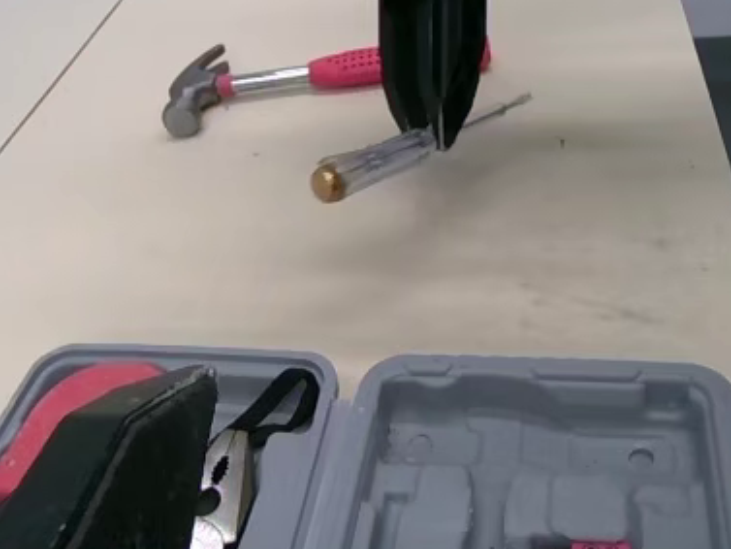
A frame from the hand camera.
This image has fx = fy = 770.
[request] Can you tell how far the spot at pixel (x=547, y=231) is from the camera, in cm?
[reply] 32.3 cm
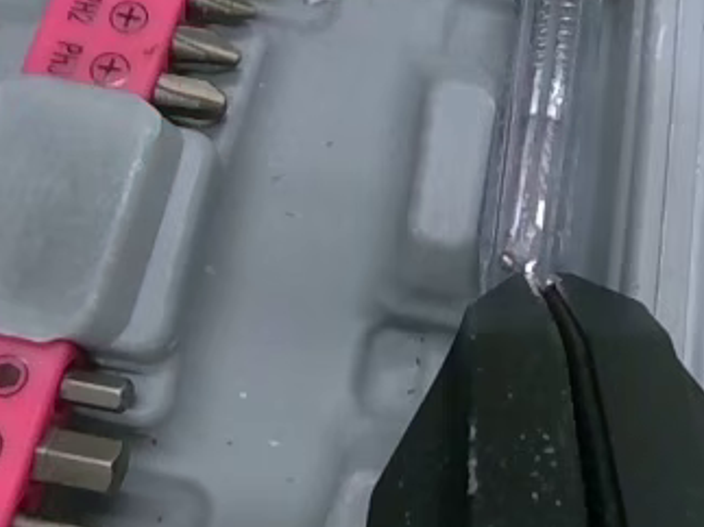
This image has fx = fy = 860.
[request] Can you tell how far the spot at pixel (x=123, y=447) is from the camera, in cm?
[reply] 10.1 cm
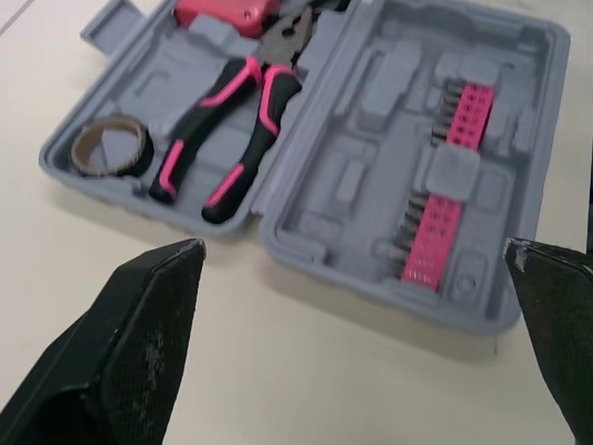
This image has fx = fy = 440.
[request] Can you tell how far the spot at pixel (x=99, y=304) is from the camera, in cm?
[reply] 6.8 cm
